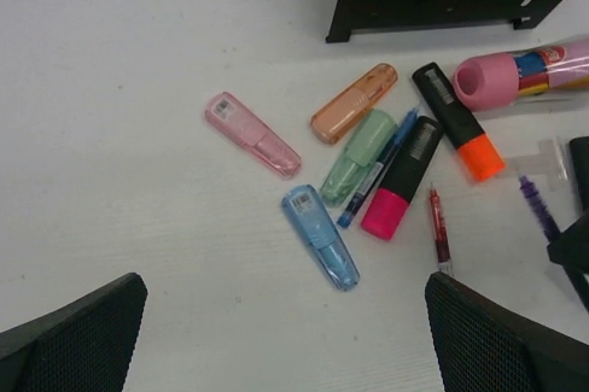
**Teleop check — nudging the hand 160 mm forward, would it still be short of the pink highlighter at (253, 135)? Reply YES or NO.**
YES

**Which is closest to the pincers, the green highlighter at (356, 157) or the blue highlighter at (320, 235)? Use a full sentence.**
Of the green highlighter at (356, 157) and the blue highlighter at (320, 235), the one the claw is nearest to is the blue highlighter.

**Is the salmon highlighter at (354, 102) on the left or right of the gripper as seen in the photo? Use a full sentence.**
Relative to the gripper, the salmon highlighter at (354, 102) is on the right.

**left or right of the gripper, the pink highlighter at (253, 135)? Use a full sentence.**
Measured against the claw, the pink highlighter at (253, 135) lies left.

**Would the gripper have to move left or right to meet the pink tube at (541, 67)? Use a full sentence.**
To line up with the pink tube at (541, 67), the gripper must shift right.

